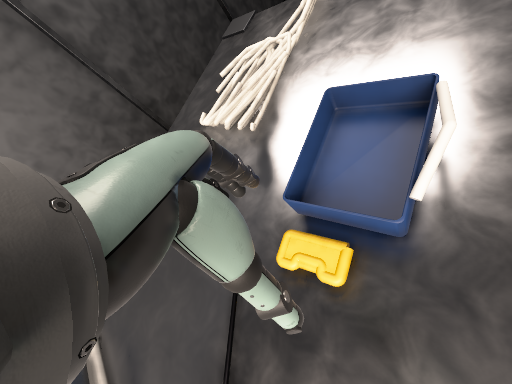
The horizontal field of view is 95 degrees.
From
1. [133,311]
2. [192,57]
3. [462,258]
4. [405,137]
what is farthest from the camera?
[192,57]

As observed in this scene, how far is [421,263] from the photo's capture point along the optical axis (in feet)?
0.900

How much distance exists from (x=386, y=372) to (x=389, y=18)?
0.610 meters

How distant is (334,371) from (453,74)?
0.446 m

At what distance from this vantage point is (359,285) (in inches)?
11.71

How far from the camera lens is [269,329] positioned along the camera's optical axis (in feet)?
1.087

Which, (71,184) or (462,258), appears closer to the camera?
(71,184)

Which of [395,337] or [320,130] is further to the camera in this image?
[320,130]

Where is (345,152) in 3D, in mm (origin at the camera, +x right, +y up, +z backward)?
(148, 65, -389)

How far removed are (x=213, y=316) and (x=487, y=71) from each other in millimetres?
549

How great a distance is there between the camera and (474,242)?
10.16 inches

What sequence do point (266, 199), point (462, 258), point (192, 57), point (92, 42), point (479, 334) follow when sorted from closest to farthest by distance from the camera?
point (479, 334) < point (462, 258) < point (266, 199) < point (92, 42) < point (192, 57)

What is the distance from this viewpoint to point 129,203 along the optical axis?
0.065 m

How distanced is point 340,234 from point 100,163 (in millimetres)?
321

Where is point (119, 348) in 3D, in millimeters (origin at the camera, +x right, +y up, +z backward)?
(-271, -310, -467)

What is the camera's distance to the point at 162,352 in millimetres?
409

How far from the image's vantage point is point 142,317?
0.471 m

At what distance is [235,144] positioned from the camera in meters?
0.566

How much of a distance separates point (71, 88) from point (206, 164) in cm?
103.4

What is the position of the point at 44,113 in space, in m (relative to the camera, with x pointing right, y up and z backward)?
(-0.720, 0.267, -0.801)

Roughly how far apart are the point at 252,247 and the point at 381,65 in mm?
482

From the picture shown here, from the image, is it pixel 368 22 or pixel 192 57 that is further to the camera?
pixel 192 57

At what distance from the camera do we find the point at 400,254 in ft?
0.949
